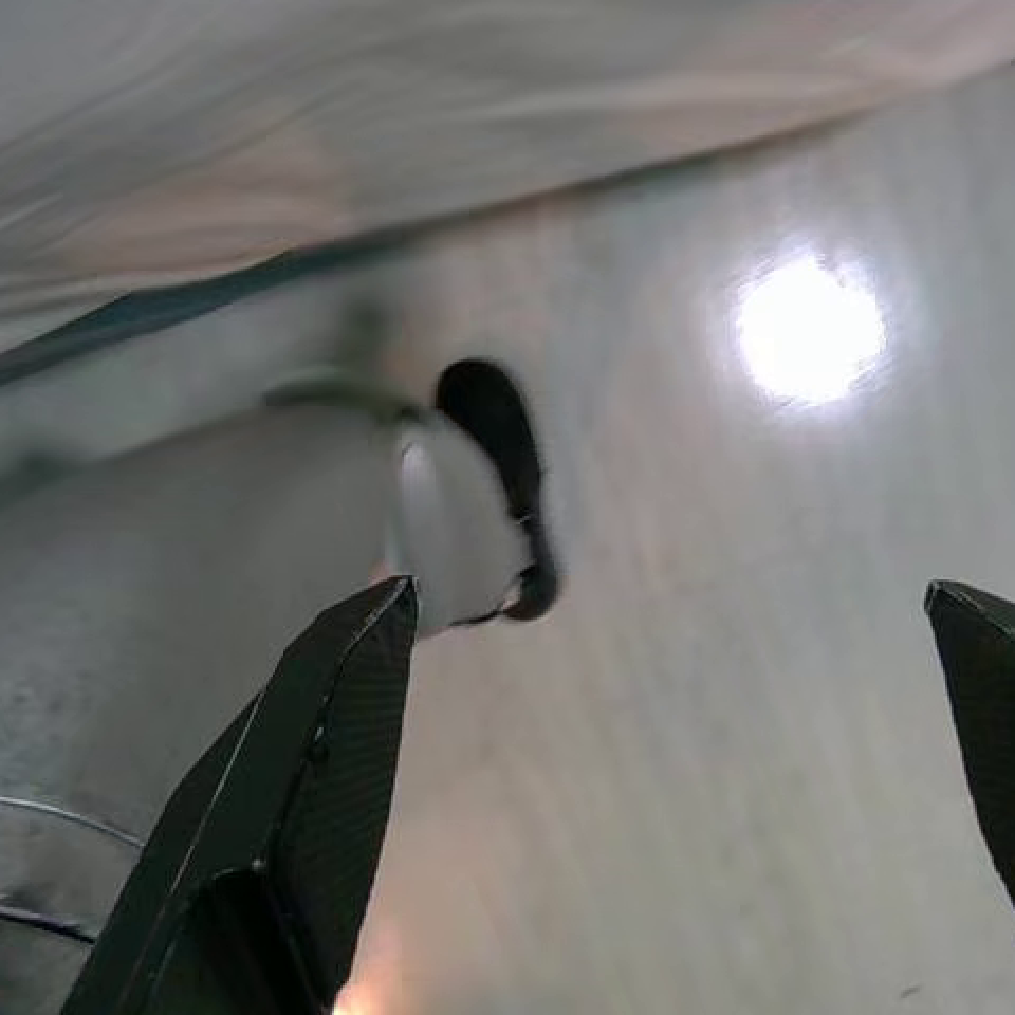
Query: I need the width of the bright glare. [millimeters] Just the number.
Result: 103
Query: Work out how far the bright glare is from the camera's viewpoint. [millimeters] Just the number.
Result: 600
